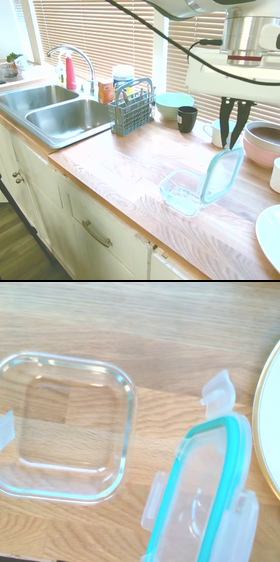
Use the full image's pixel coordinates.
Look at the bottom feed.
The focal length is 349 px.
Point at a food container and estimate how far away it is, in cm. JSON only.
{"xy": [57, 428], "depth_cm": 36.0}
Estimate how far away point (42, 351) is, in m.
0.35
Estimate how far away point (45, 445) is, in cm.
36.1
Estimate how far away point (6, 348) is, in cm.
35.0
